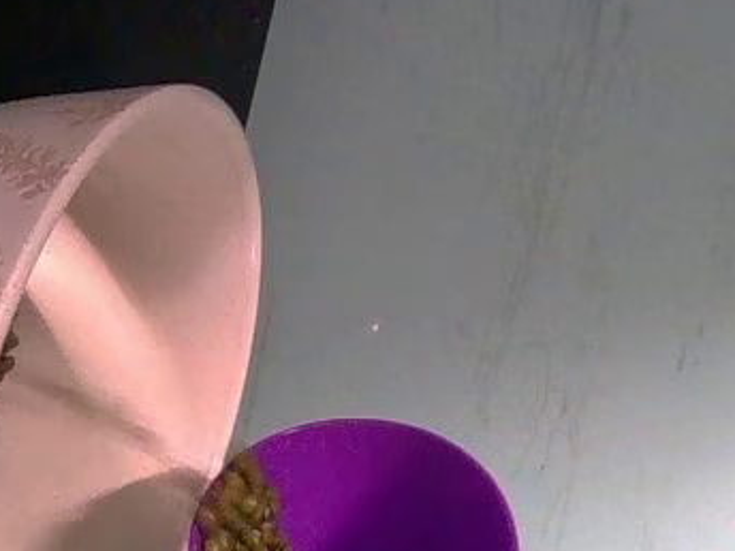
[request] what depth is the cup at (389, 539) at
[reply] I'd estimate 15.9cm.
[request] what depth is the spot at pixel (189, 191) at
[reply] I'd estimate 20.6cm.
[request] what depth is the spot at pixel (573, 415) at
[reply] I'd estimate 67.1cm.
[request] what depth is the spot at pixel (402, 80) at
[reply] I'd estimate 71.1cm.
[request] what depth is the spot at pixel (327, 490) at
[reply] I'd estimate 15.7cm.
[request] what depth is the spot at pixel (225, 364) at
[reply] I'd estimate 23.7cm.
